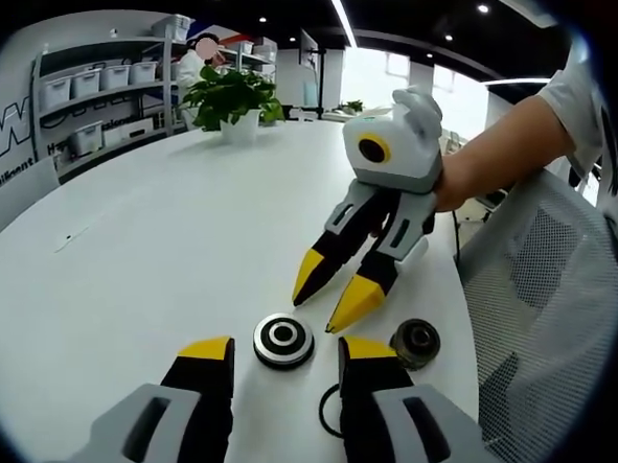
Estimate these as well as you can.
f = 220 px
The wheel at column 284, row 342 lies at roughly 13.6 centimeters from the camera.
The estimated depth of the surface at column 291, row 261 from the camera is 23.5 centimeters.
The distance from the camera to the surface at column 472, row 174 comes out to 18.6 centimeters.
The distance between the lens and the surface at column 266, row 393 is 11.8 centimeters.
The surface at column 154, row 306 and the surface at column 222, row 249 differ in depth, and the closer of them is the surface at column 154, row 306.
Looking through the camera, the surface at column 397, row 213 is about 16.8 centimeters away.
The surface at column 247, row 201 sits 34.7 centimeters from the camera.
